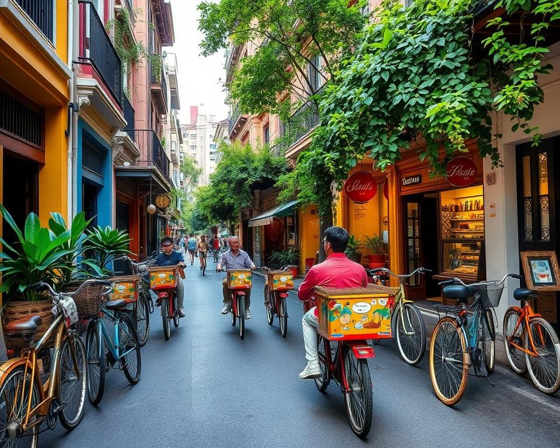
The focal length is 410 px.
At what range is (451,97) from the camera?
4727 millimetres

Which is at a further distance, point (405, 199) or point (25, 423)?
point (405, 199)

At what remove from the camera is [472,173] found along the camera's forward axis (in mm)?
7719

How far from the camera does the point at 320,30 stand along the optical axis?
9859 mm

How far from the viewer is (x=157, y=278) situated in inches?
278

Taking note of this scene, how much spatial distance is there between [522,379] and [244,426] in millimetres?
3312

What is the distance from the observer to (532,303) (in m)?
6.69

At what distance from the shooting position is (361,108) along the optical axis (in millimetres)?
5637

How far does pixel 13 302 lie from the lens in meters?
3.41

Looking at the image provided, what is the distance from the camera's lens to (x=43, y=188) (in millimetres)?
7375

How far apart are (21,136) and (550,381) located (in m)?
8.00

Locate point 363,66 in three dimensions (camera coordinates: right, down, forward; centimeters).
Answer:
(118, -222, 582)

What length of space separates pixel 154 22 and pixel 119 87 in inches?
503

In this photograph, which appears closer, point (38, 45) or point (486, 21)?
point (486, 21)

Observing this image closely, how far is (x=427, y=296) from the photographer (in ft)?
35.0

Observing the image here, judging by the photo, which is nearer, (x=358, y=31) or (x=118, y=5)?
(x=358, y=31)

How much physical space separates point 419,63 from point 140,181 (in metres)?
13.2

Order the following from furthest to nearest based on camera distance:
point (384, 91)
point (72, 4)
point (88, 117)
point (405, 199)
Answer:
1. point (405, 199)
2. point (88, 117)
3. point (72, 4)
4. point (384, 91)

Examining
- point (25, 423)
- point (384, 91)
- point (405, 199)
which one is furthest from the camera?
point (405, 199)

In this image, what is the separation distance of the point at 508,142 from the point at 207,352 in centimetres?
587

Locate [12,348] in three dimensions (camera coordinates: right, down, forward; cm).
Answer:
(-197, 92, 305)

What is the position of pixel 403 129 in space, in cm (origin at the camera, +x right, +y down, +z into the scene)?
(169, -129, 564)

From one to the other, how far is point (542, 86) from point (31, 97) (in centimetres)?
803
